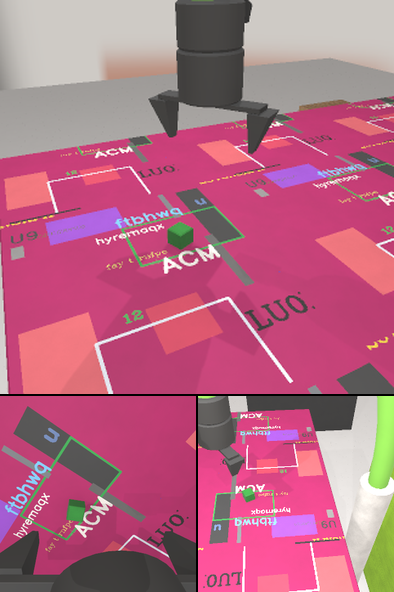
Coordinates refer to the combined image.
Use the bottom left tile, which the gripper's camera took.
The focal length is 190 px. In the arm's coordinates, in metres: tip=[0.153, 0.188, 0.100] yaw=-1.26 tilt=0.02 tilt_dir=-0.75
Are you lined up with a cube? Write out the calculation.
Cube: pixel (75, 510)
Going straight down, the gripper lands at: (88, 481)
Gap right in the image ≈ -0.018 m
Gap up in the image ≈ -0.034 m
Image right, in the arm's axes = (cos(yaw), sin(yaw)) = (cos(-1.26), sin(-1.26)) = (0.306, -0.952)
Image up, in the arm's axes = (-sin(yaw), cos(yaw)) = (0.952, 0.306)
Move = gap right × image right + gap up × image up = -0.018 × (0.306, -0.952) + (-0.034) × (0.952, 0.306) = (-0.038, 0.007) m
Target = tip + move = (0.153, 0.188) + (-0.038, 0.007) = (0.115, 0.195) m
Distance to move = √((-0.038)² + 0.007²) = 0.039 m
Lined up (within 0.02 m)? 0.039 ≥ 0.02, so no
